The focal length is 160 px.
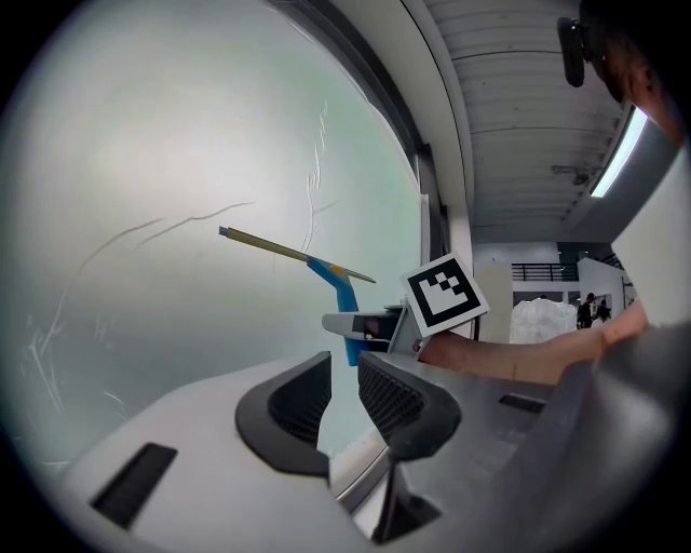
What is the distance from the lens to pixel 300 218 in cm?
25.2

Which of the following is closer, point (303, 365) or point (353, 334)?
point (303, 365)

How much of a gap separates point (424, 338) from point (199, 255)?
0.794 ft

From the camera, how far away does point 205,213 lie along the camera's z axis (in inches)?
5.75

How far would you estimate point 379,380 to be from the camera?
3.09 inches

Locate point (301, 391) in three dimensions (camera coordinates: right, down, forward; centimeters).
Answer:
(-2.0, 5.8, 6.9)

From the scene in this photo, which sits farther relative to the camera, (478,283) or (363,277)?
(478,283)

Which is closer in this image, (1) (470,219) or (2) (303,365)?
(2) (303,365)

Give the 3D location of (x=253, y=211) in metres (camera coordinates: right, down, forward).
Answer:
(-0.117, -0.083, 0.192)

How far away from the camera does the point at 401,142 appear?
1035 millimetres

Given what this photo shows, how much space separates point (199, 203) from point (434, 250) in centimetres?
105.3

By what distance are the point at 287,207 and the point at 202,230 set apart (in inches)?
4.92

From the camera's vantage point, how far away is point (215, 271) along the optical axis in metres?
0.158

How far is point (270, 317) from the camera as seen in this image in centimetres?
21.2

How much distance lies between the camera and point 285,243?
232 millimetres

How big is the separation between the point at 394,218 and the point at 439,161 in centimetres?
124.4

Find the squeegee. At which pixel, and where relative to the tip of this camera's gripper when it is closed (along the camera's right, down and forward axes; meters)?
(323, 270), offset (-0.038, -0.059, 0.141)

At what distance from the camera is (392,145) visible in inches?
24.53
